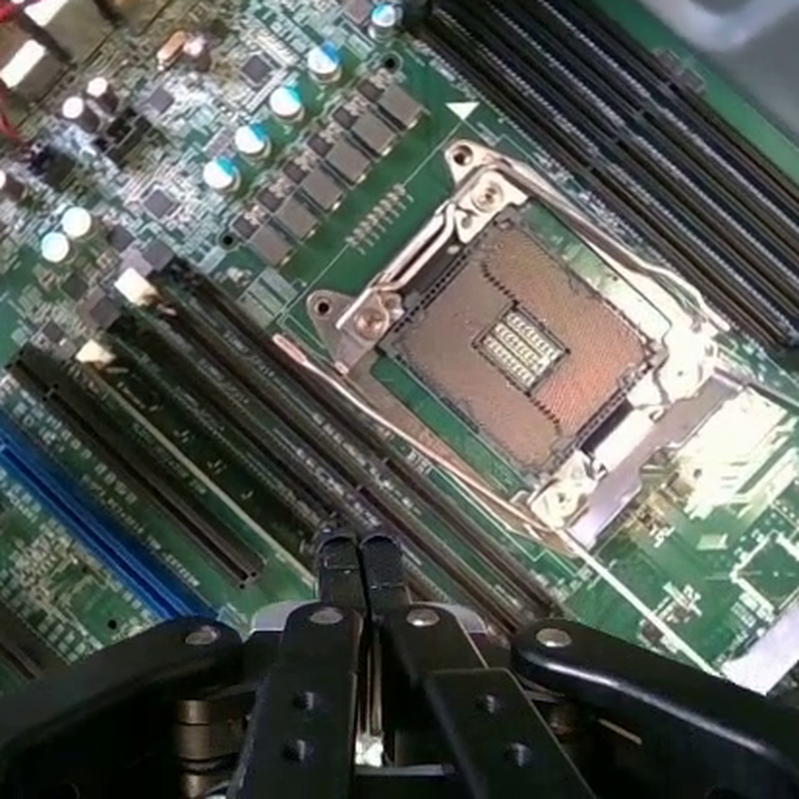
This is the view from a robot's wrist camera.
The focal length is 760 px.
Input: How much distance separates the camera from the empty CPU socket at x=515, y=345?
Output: 20.8cm
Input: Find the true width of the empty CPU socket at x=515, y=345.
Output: 5.8cm
